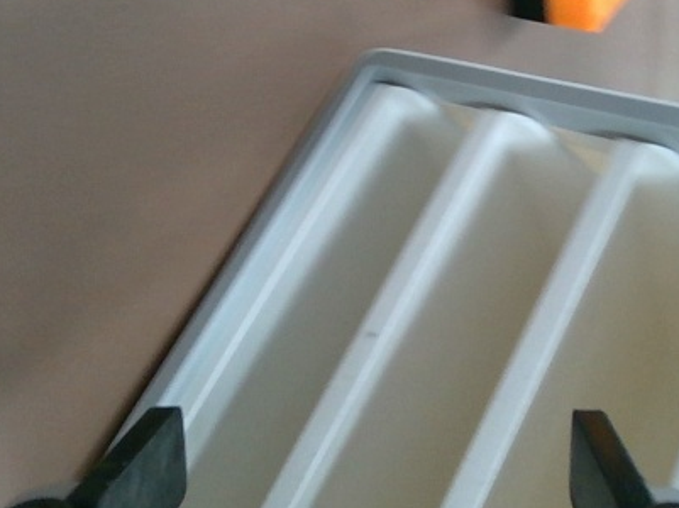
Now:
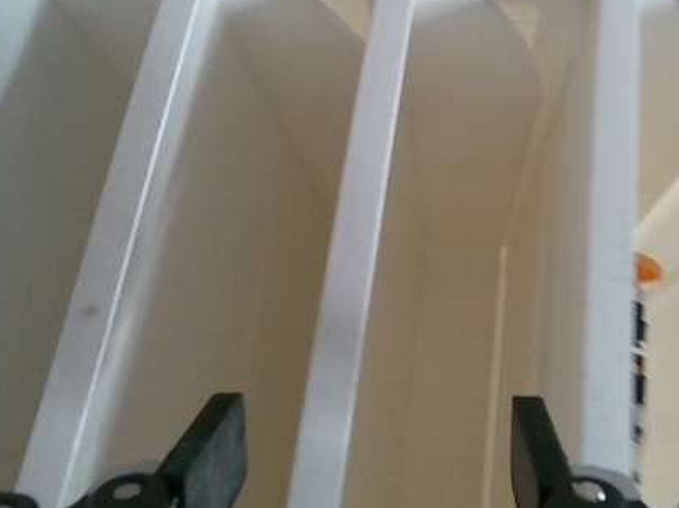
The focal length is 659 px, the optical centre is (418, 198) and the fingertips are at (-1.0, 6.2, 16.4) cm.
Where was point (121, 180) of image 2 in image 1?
[410, 256]
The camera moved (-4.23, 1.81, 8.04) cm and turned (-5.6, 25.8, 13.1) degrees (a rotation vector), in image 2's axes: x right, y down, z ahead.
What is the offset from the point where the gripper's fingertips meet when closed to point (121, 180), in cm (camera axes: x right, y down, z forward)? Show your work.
Match in image 1: (410, 256)
Lens distortion: small
Corrected for the turn = (410, 256) rotated by (5.6, -25.8, -13.1) degrees = (101, 231)
Parallax in y = 231 - 180 = 51 px
Pixels from centre = 231 - 198 = 33 px
Depth = (focal length * move down - pixels from centre * move ahead) / parallax = (659 * 1.81 - 33 * 8.04) / 51 = (1192.79 - 265.32) / 51 = 927.47 / 51 = 18.2 cm
Right of the camera = (x - centre x) * depth / focal length = (121 - 418) * 18.2 / 659 = -8.2 cm
Down from the camera = (y - centre y) * depth / focal length = (180 - 198) * 18.2 / 659 = -0.5 cm
Offset = (right, down, depth) - fingertips = (-8.2, -0.5, 18.2) - (-1.0, 6.2, 16.4) = (-7.2, -6.7, 1.8) cm
Is that point where the fingertips would close? no
